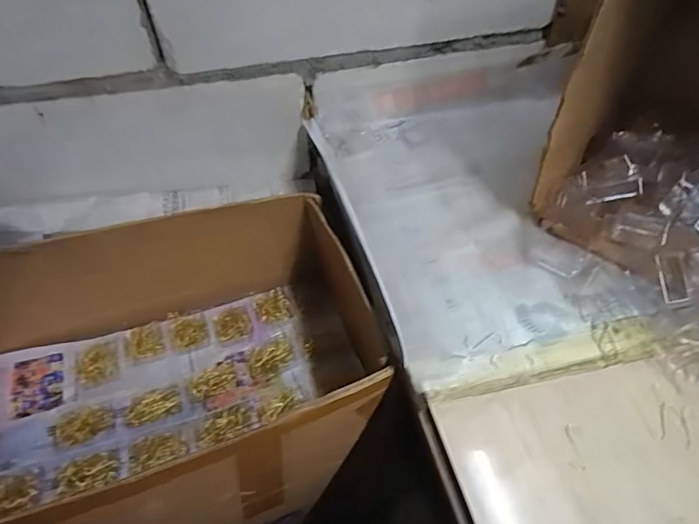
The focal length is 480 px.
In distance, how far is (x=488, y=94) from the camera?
2.671 ft

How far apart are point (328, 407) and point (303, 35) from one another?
513 millimetres

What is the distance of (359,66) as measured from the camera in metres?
0.730

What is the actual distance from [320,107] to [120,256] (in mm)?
373

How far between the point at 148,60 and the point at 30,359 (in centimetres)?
46.7

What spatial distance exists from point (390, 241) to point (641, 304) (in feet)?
0.954

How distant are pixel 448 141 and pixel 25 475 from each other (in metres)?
0.733

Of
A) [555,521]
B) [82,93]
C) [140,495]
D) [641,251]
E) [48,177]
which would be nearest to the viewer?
[555,521]

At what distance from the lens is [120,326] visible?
746 millimetres

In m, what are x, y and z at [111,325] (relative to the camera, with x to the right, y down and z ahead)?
(-0.368, 0.099, 0.740)

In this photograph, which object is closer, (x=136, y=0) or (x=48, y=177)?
(x=136, y=0)

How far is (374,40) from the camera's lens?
0.707 metres

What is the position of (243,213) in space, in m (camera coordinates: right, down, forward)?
(-0.152, -0.070, 0.685)

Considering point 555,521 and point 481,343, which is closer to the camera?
point 555,521

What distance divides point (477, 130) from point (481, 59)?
0.116 metres

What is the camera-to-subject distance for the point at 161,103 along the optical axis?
2.303ft

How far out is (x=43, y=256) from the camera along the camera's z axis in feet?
2.047

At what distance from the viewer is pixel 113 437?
24.68 inches

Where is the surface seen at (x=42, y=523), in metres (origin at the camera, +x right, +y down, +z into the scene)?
(-0.259, 0.220, 0.402)

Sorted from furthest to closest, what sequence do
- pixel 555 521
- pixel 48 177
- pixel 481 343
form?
pixel 48 177
pixel 481 343
pixel 555 521

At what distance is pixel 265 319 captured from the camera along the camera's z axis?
0.772 metres

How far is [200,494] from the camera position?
49.1cm

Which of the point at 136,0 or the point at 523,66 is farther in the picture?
the point at 523,66
